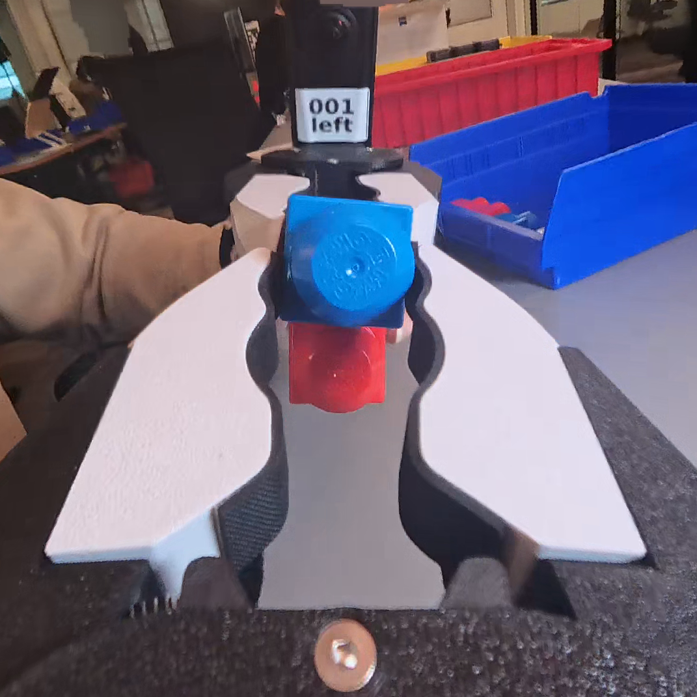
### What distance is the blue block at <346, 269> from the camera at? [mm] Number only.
109

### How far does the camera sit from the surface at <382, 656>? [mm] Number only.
54

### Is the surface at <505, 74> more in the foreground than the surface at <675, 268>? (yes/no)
no

